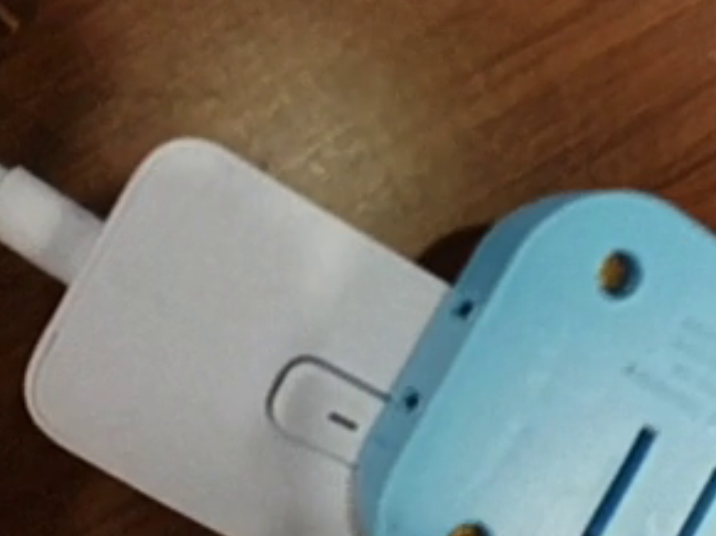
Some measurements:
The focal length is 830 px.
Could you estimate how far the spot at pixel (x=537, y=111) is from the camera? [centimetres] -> 13.8cm.
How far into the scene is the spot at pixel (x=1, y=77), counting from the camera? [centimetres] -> The camera is 12.5cm from the spot at pixel (x=1, y=77).
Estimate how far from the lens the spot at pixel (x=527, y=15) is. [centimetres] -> About 13.7cm from the camera.
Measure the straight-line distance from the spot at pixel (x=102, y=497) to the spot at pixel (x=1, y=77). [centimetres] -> Close to 6.9cm.
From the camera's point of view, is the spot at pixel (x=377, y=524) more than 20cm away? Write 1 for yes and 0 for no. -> 0
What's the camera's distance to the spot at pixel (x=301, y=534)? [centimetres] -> About 10.6cm.
